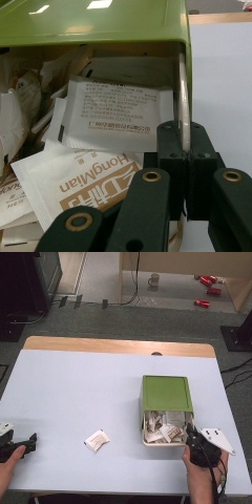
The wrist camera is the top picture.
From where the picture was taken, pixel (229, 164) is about 19.2 cm away.
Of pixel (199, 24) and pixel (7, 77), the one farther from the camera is pixel (199, 24).
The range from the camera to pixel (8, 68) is 17.5 cm.
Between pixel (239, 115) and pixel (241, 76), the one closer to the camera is pixel (239, 115).
